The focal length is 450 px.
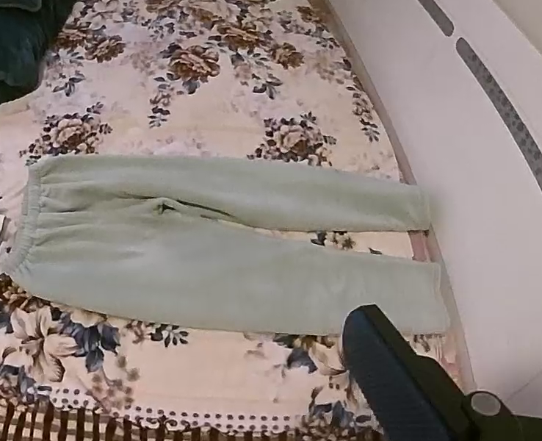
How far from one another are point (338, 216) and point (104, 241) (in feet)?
1.655

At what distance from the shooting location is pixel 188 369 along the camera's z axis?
2.434ft

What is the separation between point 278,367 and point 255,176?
17.83 inches

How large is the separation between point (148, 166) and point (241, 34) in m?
0.631

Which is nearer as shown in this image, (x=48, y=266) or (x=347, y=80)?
(x=48, y=266)

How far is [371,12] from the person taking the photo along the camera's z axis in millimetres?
1354

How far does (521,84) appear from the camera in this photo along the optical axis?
0.761 m

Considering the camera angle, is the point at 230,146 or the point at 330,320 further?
the point at 230,146

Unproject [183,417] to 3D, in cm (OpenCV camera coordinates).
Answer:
(-12.9, 33.3, 68.9)

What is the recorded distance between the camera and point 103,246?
2.790ft

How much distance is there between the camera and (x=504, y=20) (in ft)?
2.587

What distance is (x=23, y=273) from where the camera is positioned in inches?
30.57

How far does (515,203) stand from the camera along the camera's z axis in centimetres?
77.9

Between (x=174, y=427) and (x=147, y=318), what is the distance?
211mm

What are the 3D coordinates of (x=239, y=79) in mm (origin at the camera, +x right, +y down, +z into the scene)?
(-82, -399, 1222)

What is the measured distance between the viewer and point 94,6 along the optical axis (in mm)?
1358

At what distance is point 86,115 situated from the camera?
3.491 feet

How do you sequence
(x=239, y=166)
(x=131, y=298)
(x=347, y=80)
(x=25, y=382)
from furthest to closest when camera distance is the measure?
(x=347, y=80) > (x=239, y=166) > (x=131, y=298) > (x=25, y=382)

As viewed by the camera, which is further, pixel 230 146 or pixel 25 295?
pixel 230 146

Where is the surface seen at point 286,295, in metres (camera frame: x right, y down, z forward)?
(0.033, 0.142, 0.850)

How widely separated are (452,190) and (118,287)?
2.471ft

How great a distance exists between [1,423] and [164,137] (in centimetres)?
75.1

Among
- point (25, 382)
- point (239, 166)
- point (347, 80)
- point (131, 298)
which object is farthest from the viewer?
point (347, 80)
